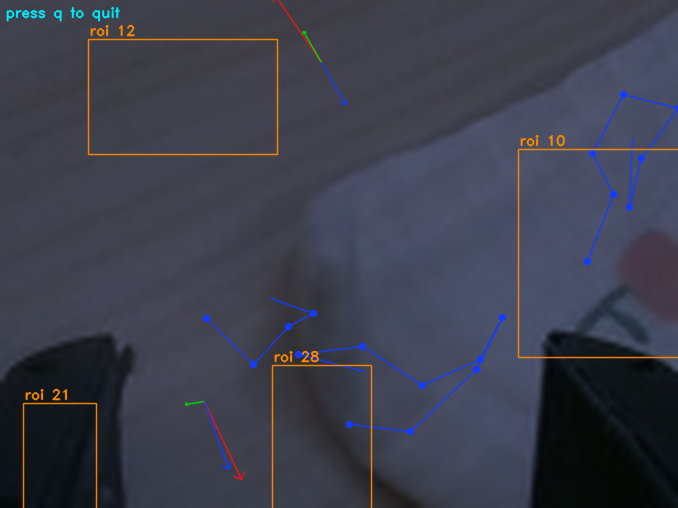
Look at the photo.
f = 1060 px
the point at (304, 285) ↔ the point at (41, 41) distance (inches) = 2
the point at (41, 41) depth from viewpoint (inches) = 6
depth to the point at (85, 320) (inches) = 5
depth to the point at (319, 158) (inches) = 6
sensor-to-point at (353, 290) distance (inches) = 5
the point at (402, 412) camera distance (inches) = 5
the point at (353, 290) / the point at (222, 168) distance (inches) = 1
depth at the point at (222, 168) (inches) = 6
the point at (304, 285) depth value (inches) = 5
